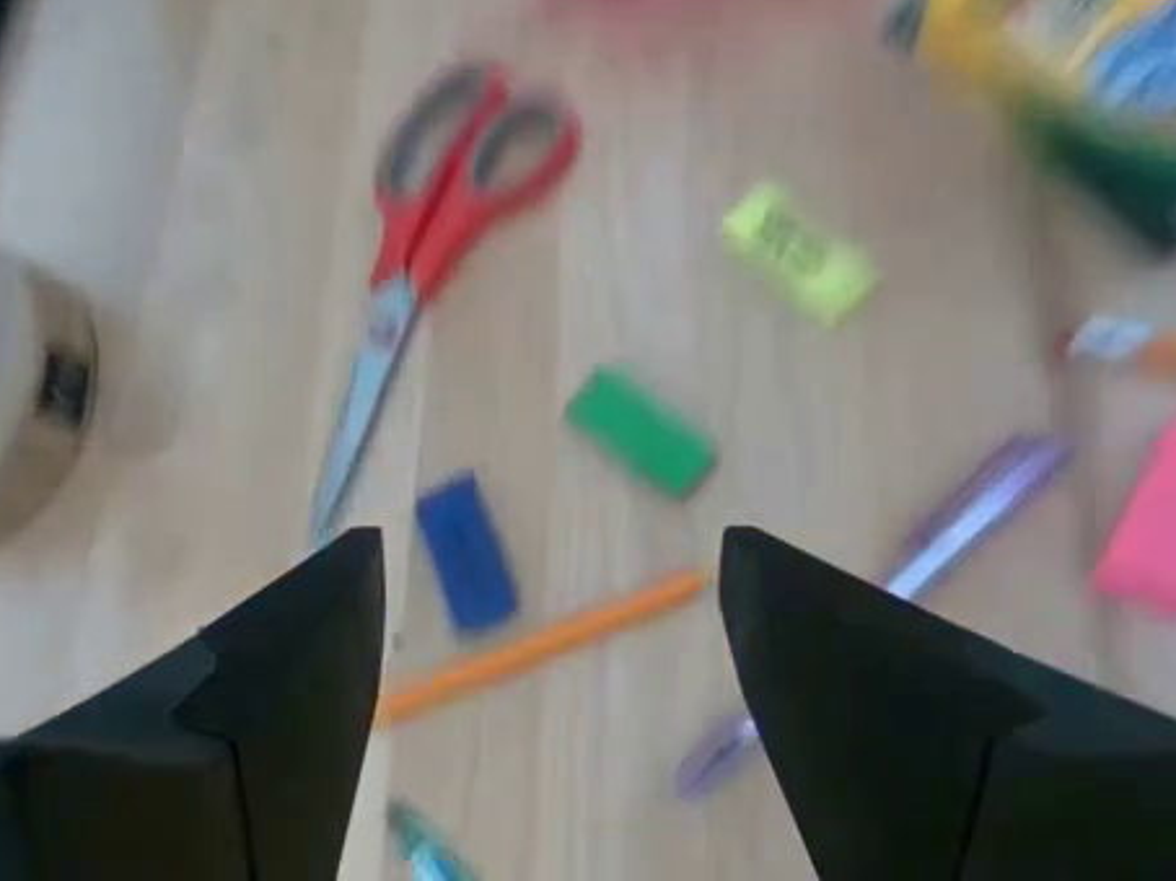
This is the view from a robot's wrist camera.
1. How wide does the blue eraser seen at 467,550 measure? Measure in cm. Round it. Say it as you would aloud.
two centimetres
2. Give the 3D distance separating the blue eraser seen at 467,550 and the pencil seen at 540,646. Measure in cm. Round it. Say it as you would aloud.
four centimetres
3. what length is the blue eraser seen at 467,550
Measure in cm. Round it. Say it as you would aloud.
five centimetres
